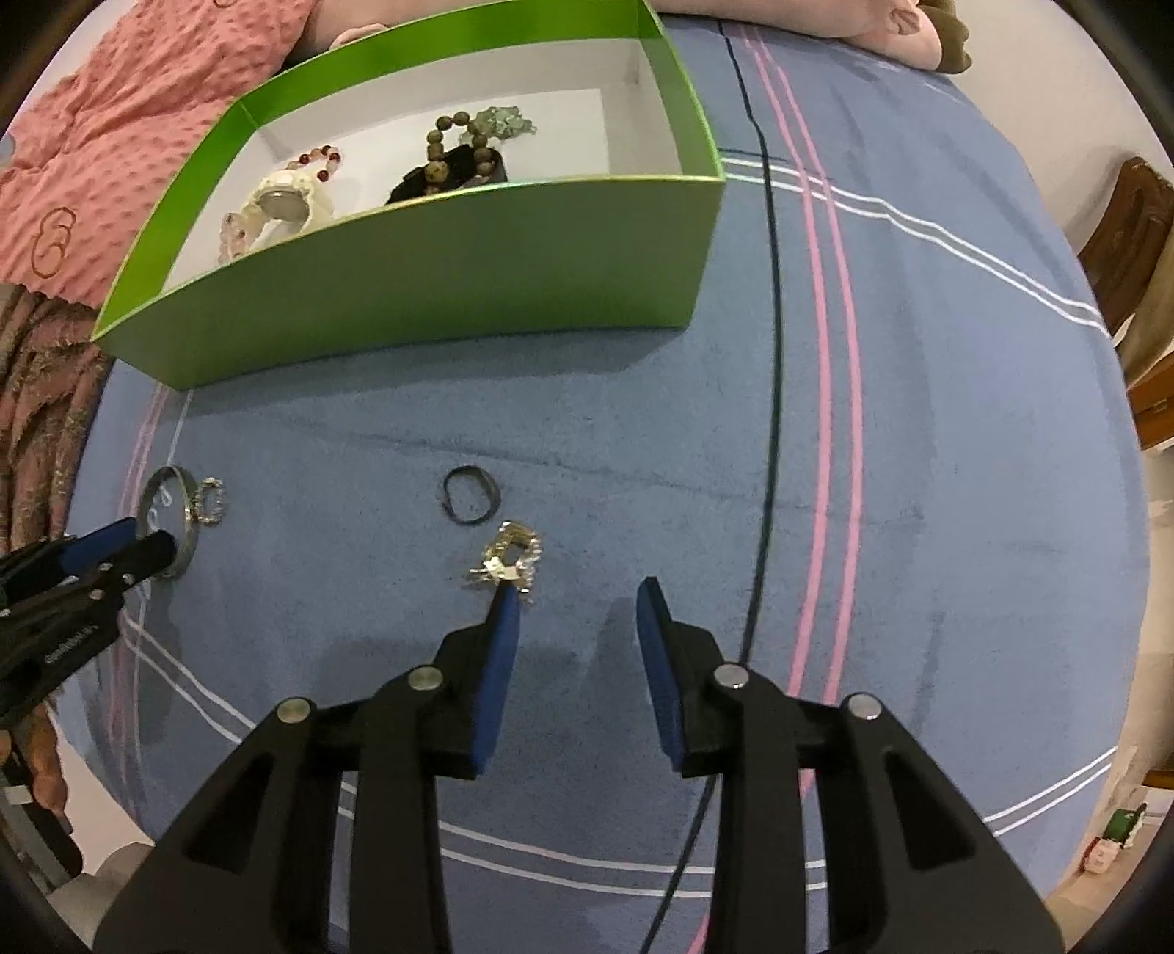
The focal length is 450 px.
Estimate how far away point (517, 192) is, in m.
0.095
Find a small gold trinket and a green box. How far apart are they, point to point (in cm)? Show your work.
Small gold trinket: pixel (508, 555), depth ≈ 14.7 cm
Green box: pixel (412, 293), depth ≈ 13.4 cm
Difference in the image plane ≈ 9.2 cm
Depth difference = 14.7 − 13.4 = 1.3 cm
Total distance = √(difference in the image plane² + depth difference²) = √(9.2² + 1.3²) = 9.3 cm
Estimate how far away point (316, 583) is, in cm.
14.9
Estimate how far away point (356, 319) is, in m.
0.145
